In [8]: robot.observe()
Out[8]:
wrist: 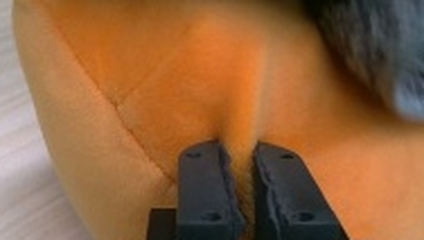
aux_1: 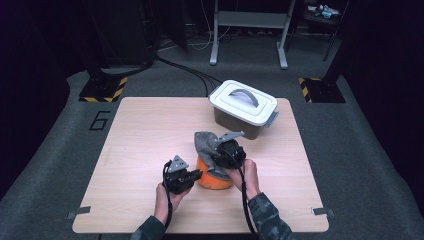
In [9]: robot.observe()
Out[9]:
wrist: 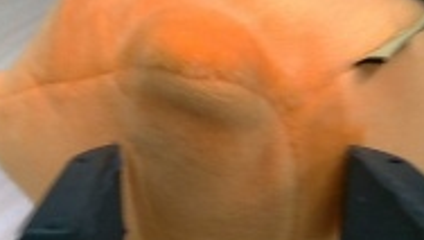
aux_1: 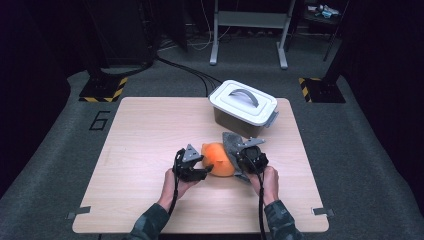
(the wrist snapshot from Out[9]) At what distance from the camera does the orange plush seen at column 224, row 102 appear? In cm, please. 9.2cm
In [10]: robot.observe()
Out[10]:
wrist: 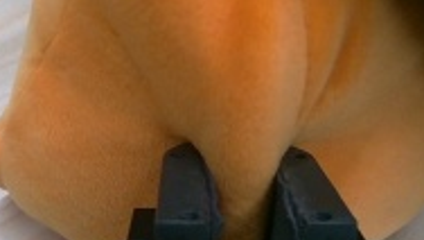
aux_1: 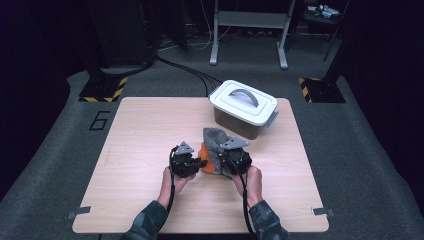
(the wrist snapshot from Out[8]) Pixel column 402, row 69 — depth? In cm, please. 11.7cm
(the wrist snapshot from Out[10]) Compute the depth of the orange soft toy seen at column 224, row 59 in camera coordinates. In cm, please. 8.3cm
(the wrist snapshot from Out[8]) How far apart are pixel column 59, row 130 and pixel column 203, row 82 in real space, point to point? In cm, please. 3.8cm
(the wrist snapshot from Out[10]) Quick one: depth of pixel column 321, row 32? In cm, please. 9.7cm
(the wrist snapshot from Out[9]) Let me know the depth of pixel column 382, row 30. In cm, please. 12.8cm
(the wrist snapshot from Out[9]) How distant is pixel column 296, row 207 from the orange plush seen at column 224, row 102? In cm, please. 2.7cm
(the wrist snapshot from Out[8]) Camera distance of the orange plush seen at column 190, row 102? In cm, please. 10.6cm
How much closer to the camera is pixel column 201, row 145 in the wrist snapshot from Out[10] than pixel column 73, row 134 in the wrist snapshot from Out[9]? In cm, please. 2.3cm
